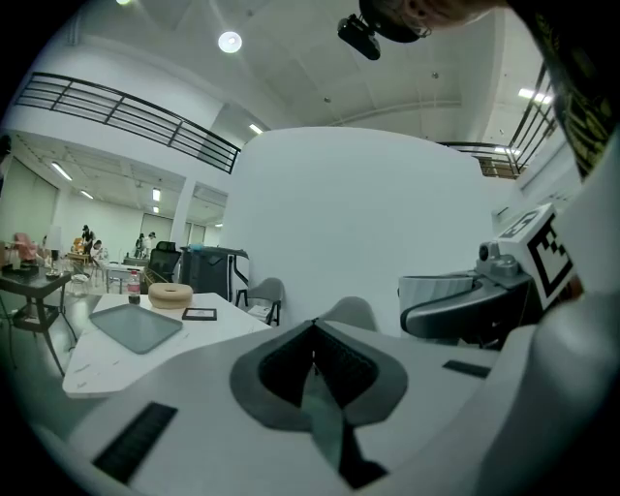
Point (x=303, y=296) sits 1453 mm from the camera.
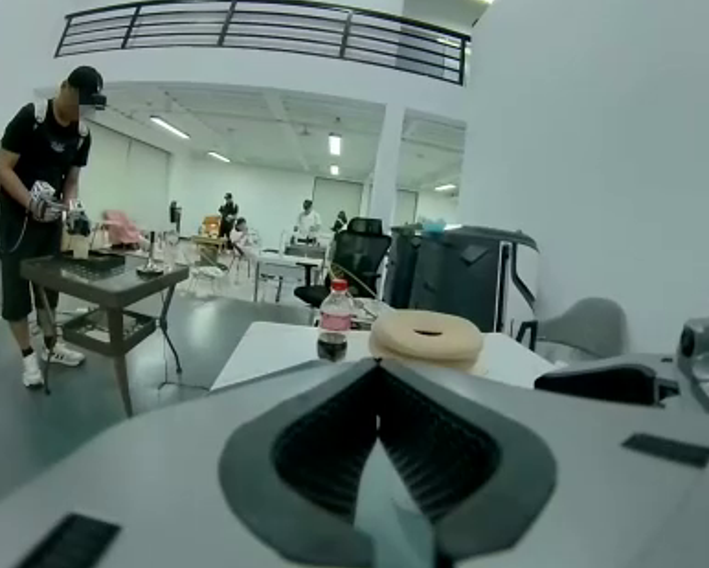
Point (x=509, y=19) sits 1617 mm from the camera.
